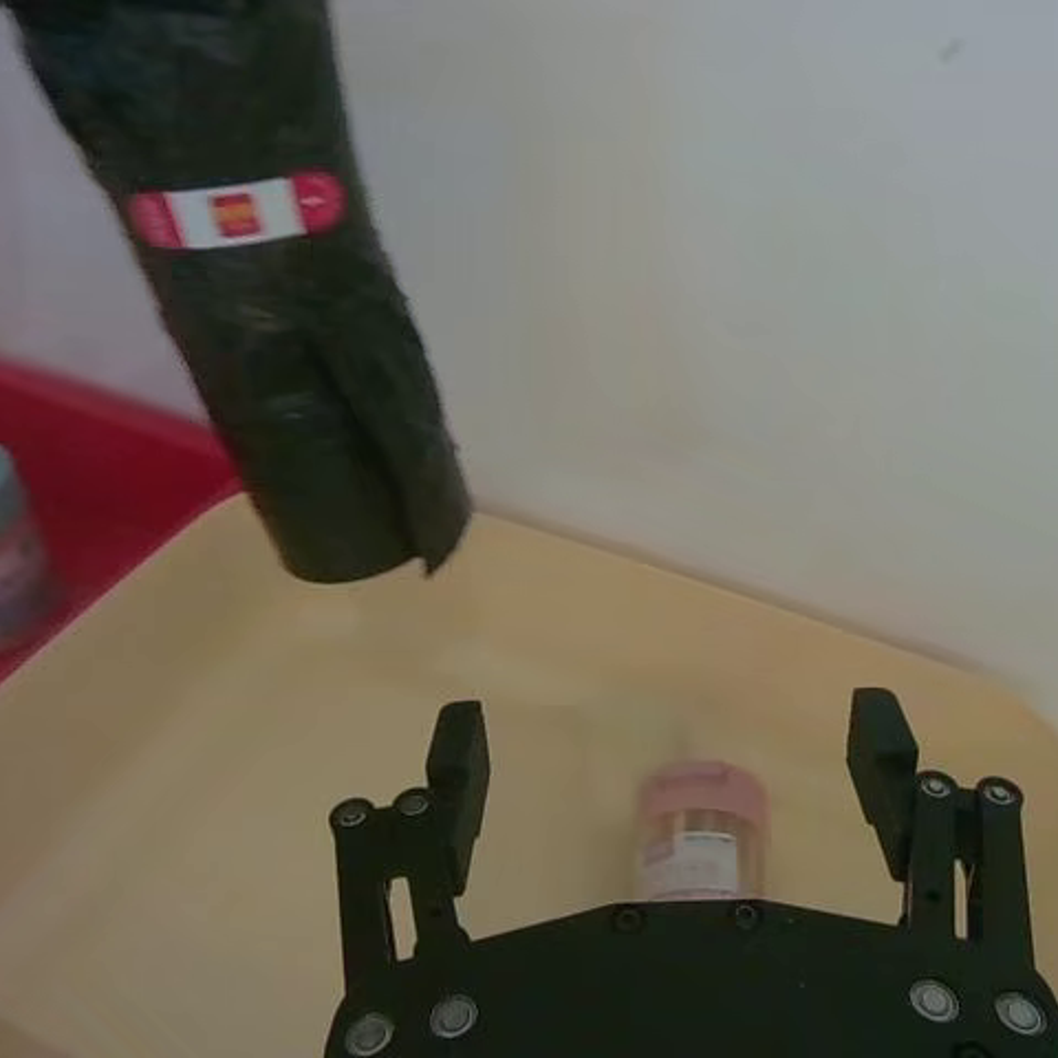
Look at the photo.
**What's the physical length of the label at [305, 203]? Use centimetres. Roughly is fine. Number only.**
4

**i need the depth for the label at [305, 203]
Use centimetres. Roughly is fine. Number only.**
15

